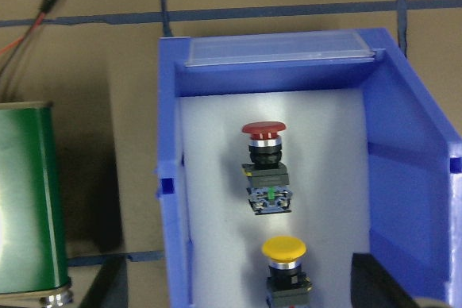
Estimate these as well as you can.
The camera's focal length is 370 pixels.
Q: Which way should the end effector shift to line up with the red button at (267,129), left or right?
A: right
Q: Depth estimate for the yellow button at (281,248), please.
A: about 340 millimeters
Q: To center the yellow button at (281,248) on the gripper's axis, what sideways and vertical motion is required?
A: right: 54 millimeters, then down: 71 millimeters
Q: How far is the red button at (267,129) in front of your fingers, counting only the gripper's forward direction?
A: about 170 millimeters
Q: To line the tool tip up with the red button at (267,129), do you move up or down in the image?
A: up
